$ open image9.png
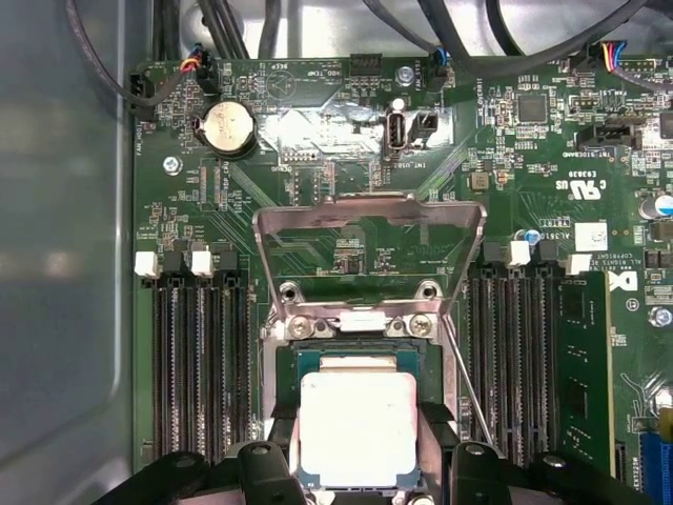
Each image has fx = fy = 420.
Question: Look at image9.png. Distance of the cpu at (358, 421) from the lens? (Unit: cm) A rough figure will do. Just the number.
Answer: 15

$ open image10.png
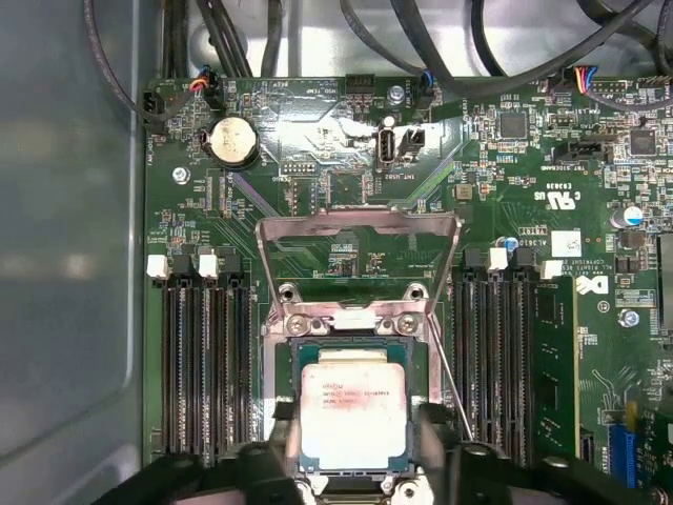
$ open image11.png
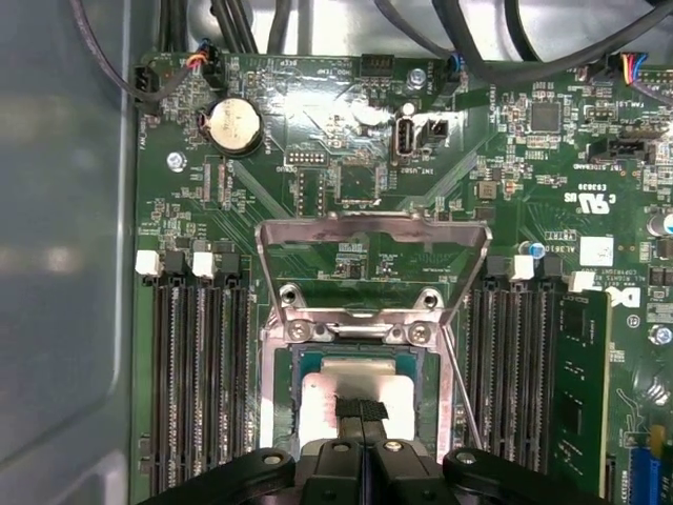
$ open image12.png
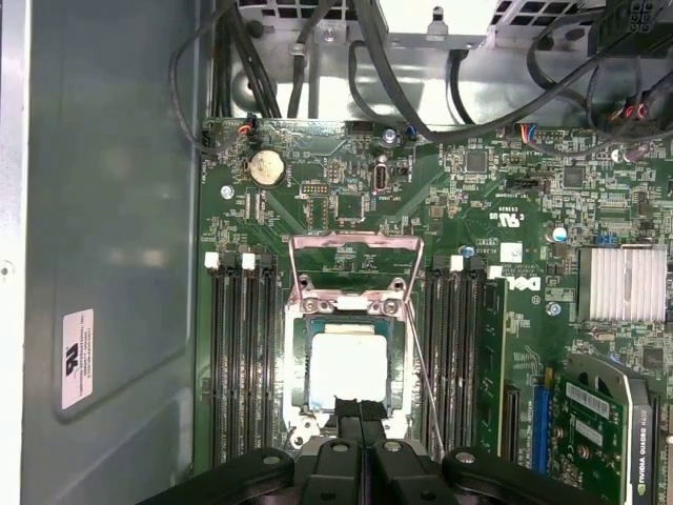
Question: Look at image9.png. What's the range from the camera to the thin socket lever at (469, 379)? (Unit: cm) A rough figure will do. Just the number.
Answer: 15

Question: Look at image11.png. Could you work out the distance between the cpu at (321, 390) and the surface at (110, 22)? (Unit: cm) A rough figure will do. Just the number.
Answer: 16

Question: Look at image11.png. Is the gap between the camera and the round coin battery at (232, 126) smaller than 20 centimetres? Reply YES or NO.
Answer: YES

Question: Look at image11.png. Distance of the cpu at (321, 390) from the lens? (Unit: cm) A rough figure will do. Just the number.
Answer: 16

